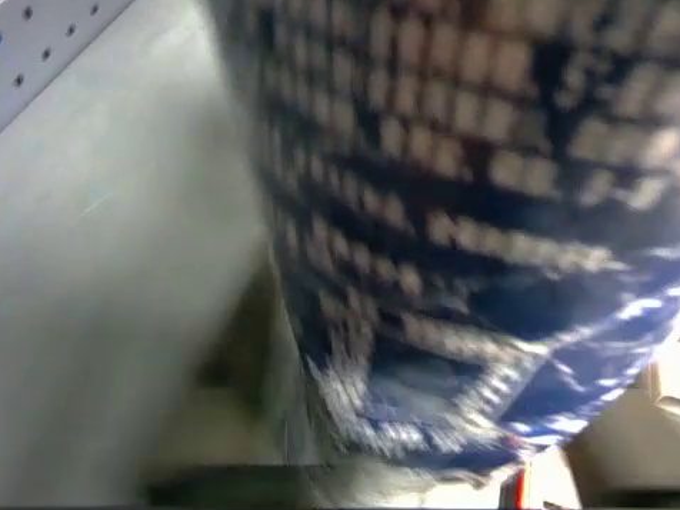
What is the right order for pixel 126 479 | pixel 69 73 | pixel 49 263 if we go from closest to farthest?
1. pixel 126 479
2. pixel 49 263
3. pixel 69 73

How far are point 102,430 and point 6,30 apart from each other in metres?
0.22

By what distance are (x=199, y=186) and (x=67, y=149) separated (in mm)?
76

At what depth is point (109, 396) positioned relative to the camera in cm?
20.2

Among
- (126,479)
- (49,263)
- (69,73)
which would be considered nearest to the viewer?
(126,479)

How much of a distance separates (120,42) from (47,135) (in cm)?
9.1

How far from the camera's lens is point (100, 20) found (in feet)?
1.05

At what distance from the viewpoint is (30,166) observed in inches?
10.15

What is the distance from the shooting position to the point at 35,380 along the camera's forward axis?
201mm

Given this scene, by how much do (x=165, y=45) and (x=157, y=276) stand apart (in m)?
0.18

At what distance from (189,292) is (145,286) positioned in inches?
0.82

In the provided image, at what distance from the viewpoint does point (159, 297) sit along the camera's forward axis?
0.23 meters

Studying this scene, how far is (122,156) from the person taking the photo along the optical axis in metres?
0.27

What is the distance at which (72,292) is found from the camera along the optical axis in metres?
0.22

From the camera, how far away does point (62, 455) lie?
187 mm

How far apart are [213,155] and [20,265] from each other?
11.3 centimetres

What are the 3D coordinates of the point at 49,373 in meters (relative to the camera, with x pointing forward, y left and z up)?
(0.203, 0.123, -0.051)

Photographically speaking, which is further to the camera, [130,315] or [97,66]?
[97,66]

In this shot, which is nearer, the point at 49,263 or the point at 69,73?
the point at 49,263

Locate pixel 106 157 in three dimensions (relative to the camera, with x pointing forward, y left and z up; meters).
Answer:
(0.268, 0.130, 0.054)

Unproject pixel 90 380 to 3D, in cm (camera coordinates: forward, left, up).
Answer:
(20.4, 10.6, -5.4)

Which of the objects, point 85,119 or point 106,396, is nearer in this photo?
point 106,396

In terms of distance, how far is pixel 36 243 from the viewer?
235mm
